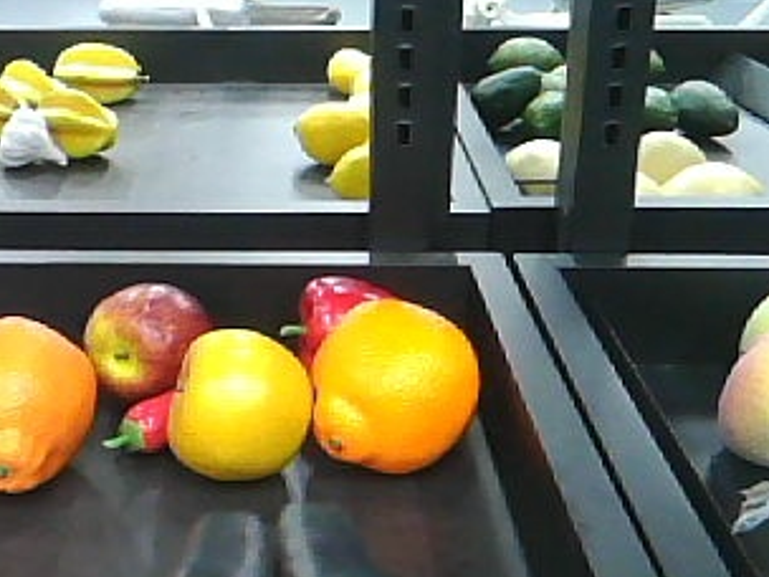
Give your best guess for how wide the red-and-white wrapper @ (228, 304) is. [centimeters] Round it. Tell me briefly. I can't see the red-and-white wrapper here.
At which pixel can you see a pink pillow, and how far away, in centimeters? I don't see a pink pillow.
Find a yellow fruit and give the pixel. (239, 403)
